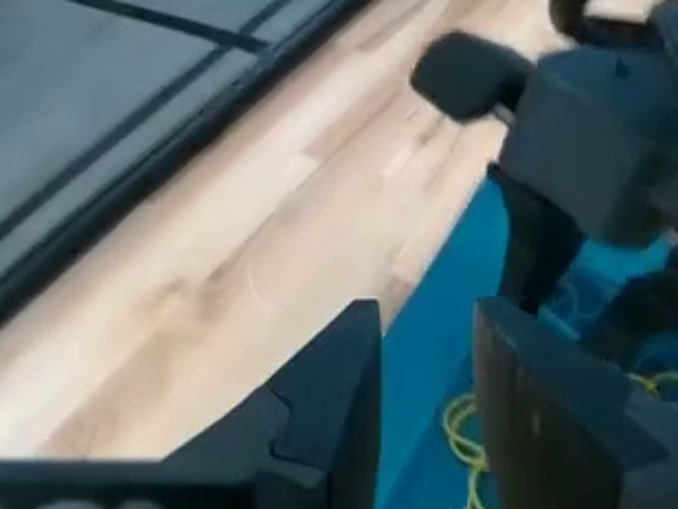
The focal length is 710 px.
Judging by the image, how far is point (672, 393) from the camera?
30.7 centimetres

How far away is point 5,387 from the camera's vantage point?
16.35 inches

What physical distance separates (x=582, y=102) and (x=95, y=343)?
330 millimetres

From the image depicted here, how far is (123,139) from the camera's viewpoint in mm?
2137

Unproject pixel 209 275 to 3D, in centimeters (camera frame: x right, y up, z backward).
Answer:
(-7.8, -1.2, -43.5)

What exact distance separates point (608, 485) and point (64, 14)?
3168 mm

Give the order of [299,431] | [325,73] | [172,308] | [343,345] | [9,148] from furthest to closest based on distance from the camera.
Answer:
[9,148], [325,73], [172,308], [343,345], [299,431]

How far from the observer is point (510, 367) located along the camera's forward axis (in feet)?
0.275

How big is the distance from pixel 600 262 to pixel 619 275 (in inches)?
0.44

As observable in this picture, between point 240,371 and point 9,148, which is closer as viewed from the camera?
point 240,371

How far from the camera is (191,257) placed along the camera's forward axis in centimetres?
44.9

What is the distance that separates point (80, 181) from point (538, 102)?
2.028m

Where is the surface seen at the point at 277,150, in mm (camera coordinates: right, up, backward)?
(-43, 74, -500)

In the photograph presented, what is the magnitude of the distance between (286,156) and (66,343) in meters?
0.184

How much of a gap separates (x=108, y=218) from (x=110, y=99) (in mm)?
1986

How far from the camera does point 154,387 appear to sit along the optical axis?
0.390 metres

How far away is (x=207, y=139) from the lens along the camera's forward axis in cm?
52.2

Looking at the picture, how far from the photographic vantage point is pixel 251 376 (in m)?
0.379

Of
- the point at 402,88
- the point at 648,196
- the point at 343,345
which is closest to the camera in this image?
the point at 343,345

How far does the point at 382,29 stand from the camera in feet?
1.876

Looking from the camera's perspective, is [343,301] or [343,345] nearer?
[343,345]

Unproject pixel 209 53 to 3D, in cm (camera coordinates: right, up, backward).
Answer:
(-43.3, 67.4, -236.2)

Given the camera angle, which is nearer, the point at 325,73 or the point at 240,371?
the point at 240,371
